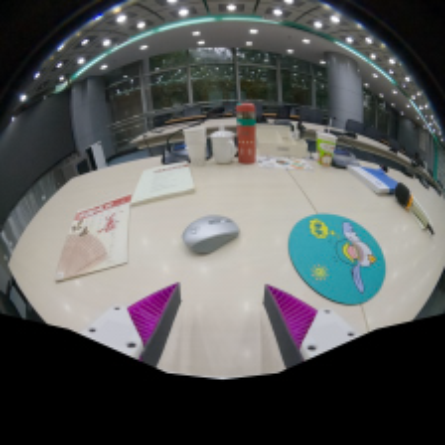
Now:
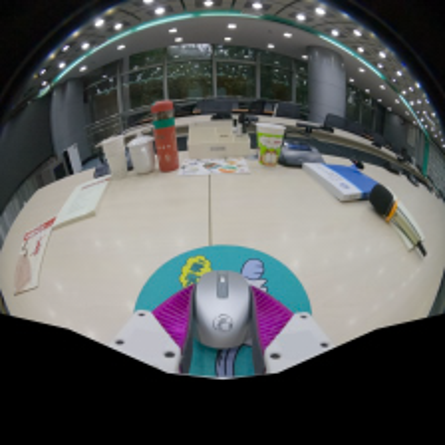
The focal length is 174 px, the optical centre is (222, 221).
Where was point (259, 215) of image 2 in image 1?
[335, 198]
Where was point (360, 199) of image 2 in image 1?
[389, 193]
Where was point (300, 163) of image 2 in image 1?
[345, 165]
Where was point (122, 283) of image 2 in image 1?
[266, 239]
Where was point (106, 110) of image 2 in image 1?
[126, 111]
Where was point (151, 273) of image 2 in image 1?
[288, 230]
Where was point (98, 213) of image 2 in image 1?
[197, 191]
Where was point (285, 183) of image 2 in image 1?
[340, 179]
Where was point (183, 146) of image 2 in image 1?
hidden
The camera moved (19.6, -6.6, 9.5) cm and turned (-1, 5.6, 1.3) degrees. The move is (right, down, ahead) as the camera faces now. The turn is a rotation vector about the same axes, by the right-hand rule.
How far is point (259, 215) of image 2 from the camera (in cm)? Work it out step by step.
In image 1: (335, 198)
Lens distortion: too large to triangulate
Depth by eye ≈ 32.9 cm
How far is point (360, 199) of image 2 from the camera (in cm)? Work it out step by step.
In image 1: (389, 193)
Lens distortion: too large to triangulate
Depth by eye ≈ 38.4 cm
